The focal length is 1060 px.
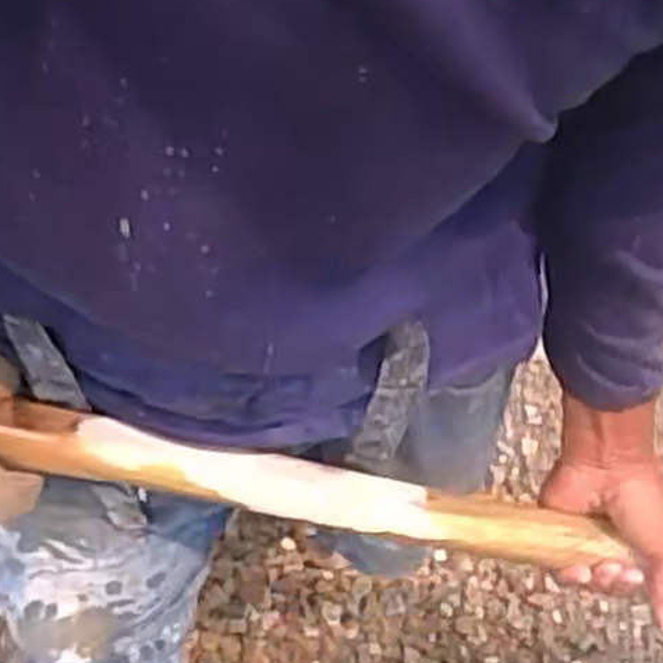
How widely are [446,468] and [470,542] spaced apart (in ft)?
0.177

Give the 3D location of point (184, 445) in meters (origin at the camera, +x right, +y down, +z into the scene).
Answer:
(-0.079, 0.063, 0.594)

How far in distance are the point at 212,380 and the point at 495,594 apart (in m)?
0.943

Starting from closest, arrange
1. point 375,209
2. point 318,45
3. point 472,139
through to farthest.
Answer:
point 318,45 < point 472,139 < point 375,209

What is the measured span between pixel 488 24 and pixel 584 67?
0.045 meters

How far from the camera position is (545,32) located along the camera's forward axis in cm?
28.4

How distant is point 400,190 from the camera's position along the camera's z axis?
36.7 cm

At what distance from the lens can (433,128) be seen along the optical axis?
1.057ft

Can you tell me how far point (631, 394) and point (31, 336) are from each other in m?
0.340

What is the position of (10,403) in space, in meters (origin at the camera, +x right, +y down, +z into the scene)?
(-0.159, 0.037, 0.555)

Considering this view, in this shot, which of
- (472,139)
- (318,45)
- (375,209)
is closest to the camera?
(318,45)

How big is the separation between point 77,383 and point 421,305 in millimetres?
182

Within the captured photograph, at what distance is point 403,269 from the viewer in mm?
468

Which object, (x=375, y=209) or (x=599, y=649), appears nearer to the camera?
(x=375, y=209)

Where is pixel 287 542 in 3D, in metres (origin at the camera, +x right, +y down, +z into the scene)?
(-0.055, 0.274, 1.379)

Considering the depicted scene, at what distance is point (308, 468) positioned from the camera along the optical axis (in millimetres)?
625

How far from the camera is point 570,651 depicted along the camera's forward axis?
4.257 ft

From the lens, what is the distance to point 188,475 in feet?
1.936

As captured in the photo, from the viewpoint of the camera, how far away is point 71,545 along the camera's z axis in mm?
735

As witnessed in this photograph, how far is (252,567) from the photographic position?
54.14 inches

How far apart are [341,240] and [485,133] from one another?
93 mm
